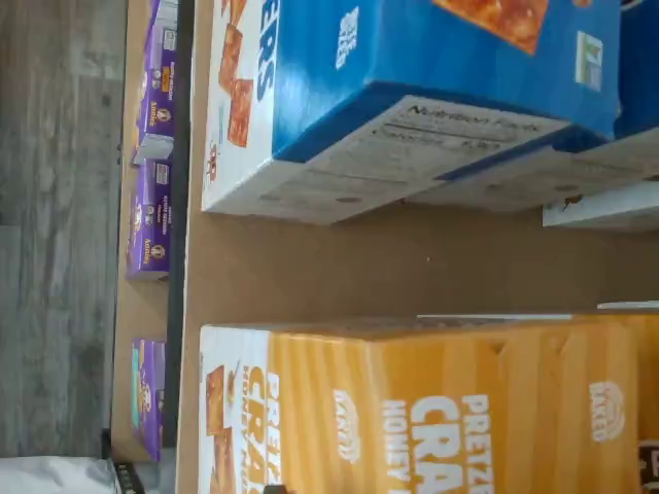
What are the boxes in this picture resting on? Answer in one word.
Shelf
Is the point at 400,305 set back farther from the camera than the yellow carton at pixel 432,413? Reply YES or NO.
YES.
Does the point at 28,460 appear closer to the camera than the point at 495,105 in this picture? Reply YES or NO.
NO.
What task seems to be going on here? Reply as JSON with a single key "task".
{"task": "handling or stocking boxed snacks on shelves"}
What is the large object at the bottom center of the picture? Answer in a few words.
A box of honey mustard pretzel crackers
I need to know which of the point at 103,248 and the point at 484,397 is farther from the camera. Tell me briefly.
Probably the point at 103,248.
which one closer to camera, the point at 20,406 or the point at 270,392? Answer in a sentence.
I'd say the point at 270,392.
